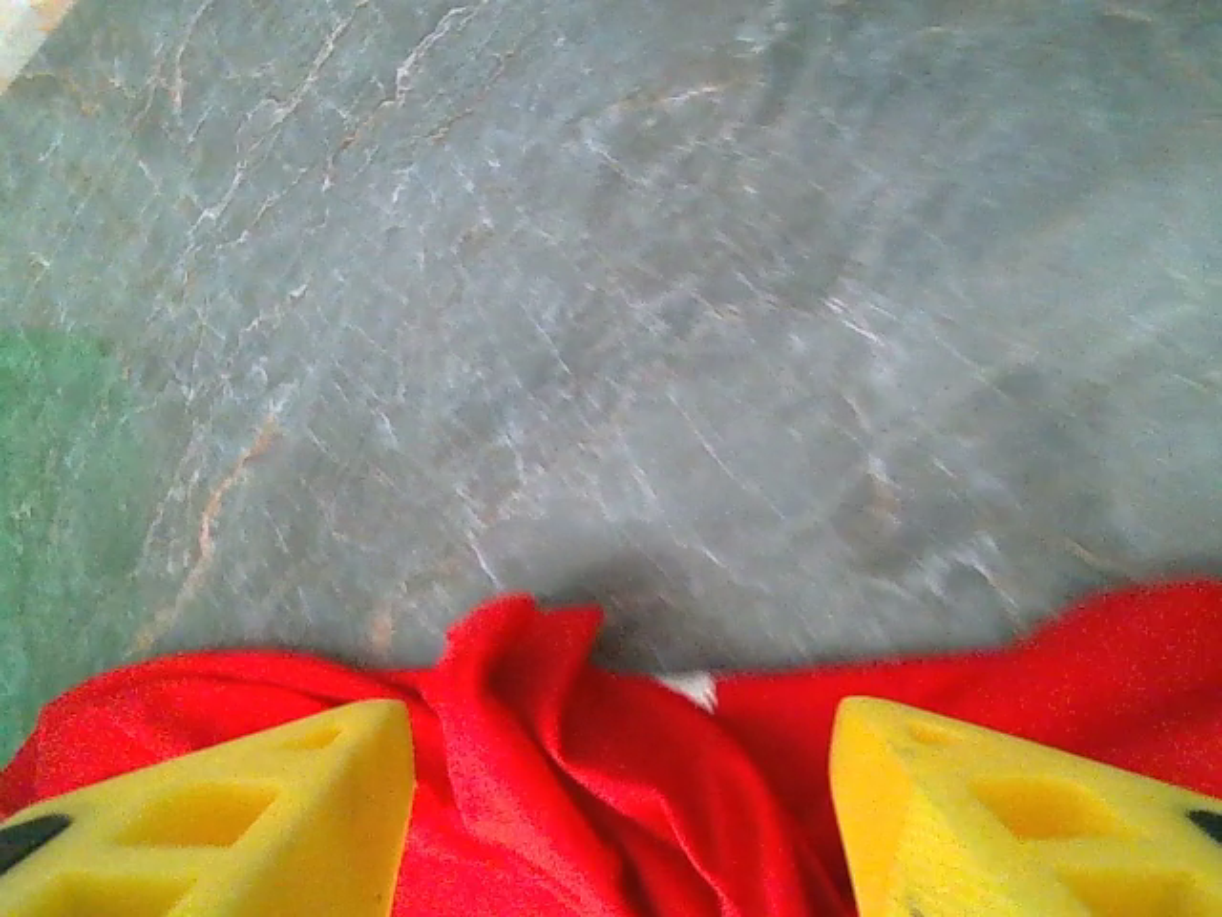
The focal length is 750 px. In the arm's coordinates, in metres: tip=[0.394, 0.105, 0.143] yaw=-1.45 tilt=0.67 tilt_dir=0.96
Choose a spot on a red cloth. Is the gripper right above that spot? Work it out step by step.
Red cloth: pixel (583, 791)
Going straight down, the gripper lands at: (854, 571)
Offset right in the image ≈ -0.058 m
Offset up in the image ≈ -0.056 m
Image right, in the arm's axes = (cos(yaw), sin(yaw)) = (cos(-1.45), sin(-1.45)) = (0.121, -0.993)
Image up, in the arm's axes = (-sin(yaw), cos(yaw)) = (0.993, 0.121)
Move = offset right × image right + offset up × image up = -0.058 × (0.121, -0.993) + (-0.056) × (0.993, 0.121) = (-0.063, 0.051) m
Target = tip + move = (0.394, 0.105) + (-0.063, 0.051) = (0.331, 0.156) m
Distance to move = √((-0.063)² + 0.051²) = 0.081 m
Lined up (within 0.02 m)? 0.081 ≥ 0.02, so no
